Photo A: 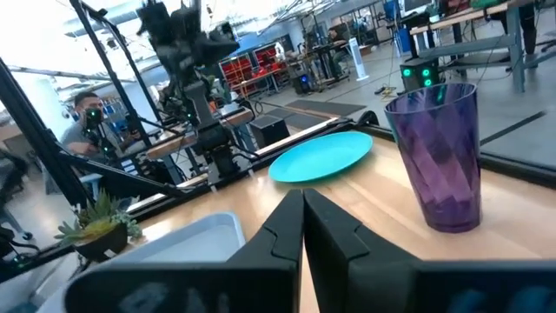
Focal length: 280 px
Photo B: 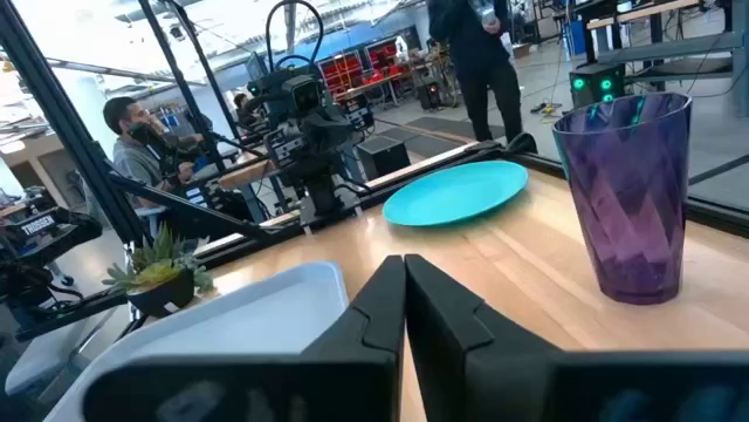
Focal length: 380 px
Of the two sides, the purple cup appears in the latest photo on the right.
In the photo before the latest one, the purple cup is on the right.
